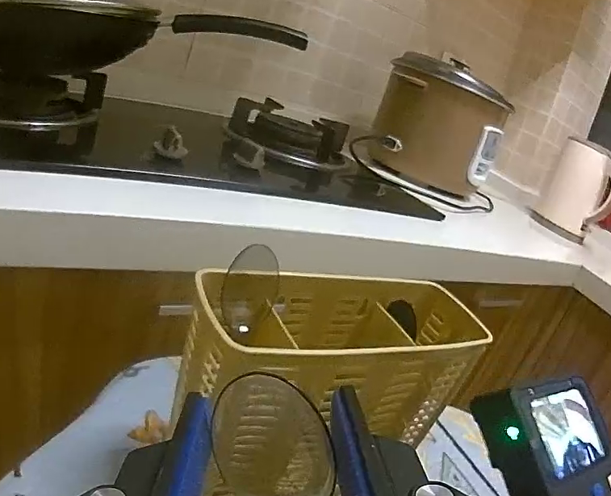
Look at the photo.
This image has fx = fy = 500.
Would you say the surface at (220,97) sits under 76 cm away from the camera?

nope

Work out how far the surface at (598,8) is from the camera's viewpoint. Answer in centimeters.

117.5

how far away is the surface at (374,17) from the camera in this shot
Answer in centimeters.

107.3

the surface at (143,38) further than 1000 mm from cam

nope

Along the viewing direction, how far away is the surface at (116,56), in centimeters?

55.4

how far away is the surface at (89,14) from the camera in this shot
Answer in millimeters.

442

